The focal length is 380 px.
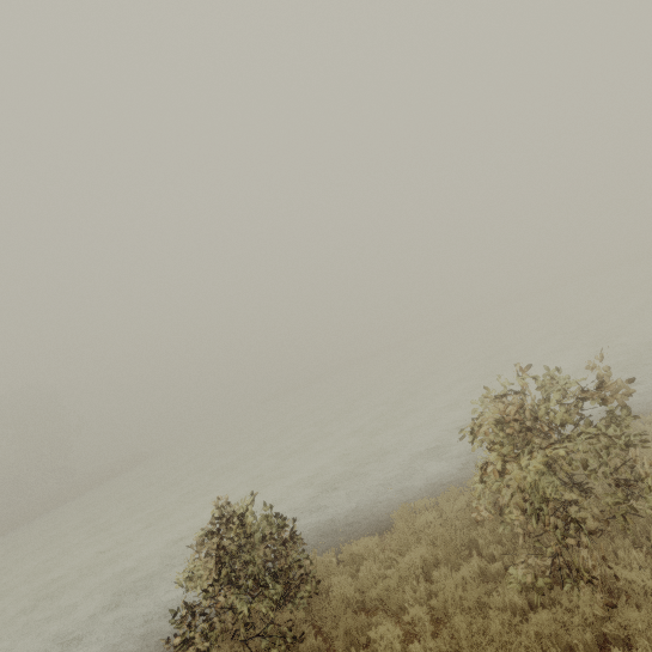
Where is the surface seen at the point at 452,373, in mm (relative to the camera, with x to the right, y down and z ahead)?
(8974, 3542, 27523)

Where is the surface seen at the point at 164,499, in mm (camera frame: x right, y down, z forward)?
(-9906, 10729, 22792)

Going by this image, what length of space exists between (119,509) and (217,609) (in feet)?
79.0

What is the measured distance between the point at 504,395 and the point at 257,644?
568 centimetres

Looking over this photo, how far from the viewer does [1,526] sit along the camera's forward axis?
33.6 meters

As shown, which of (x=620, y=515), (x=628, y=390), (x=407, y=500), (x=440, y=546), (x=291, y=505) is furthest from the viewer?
(x=291, y=505)

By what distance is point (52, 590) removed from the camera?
568 inches

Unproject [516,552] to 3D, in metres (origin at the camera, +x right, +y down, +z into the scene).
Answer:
(2.95, 3.55, 5.99)

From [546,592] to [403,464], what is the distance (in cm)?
776

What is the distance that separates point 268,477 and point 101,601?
8297mm

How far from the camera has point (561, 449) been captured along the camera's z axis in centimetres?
506

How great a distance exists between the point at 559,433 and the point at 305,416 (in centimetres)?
2960

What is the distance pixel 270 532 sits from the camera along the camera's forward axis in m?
6.73

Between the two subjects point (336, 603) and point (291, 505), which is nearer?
point (336, 603)

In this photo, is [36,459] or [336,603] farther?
[36,459]

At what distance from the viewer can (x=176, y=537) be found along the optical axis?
49.0 ft

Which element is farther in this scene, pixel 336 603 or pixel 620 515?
pixel 336 603

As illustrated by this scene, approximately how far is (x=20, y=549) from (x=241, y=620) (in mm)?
27975

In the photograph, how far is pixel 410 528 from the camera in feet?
27.1

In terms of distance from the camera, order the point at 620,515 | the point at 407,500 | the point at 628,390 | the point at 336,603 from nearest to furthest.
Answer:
the point at 620,515 → the point at 628,390 → the point at 336,603 → the point at 407,500

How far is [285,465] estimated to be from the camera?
19687 millimetres

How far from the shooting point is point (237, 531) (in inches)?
268
